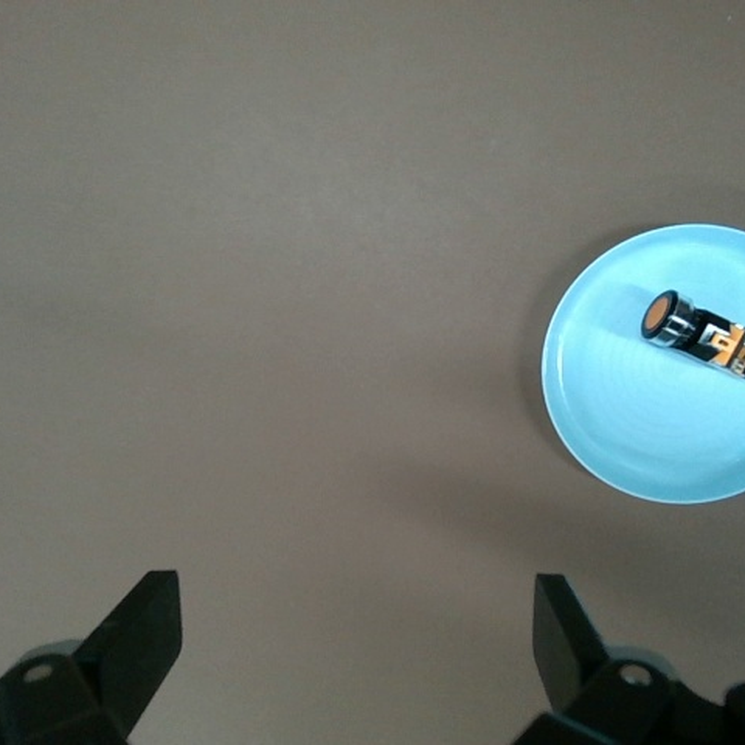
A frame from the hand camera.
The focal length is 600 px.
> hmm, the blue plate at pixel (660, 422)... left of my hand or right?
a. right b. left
a
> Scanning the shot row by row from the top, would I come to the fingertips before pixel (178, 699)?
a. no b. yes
b
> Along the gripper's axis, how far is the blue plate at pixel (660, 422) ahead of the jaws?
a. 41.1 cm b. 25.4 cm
b
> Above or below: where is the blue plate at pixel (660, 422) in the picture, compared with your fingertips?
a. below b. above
b
